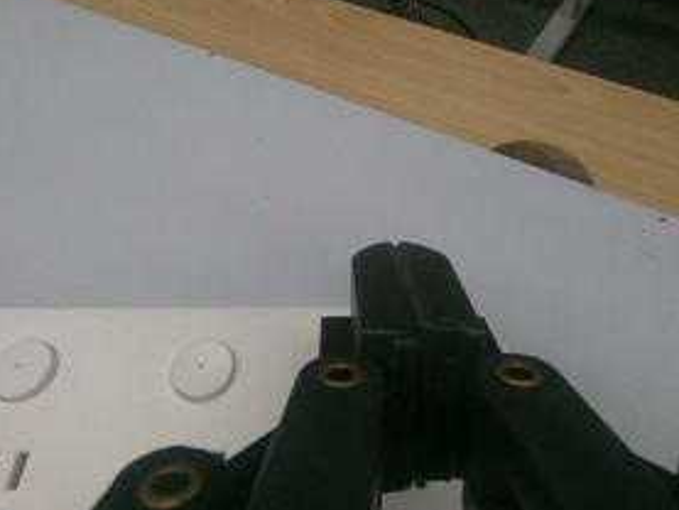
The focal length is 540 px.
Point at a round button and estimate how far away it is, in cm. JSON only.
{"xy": [202, 366], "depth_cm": 12.4}
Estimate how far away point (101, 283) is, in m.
0.175
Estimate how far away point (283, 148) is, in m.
0.212
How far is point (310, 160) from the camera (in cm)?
20.8
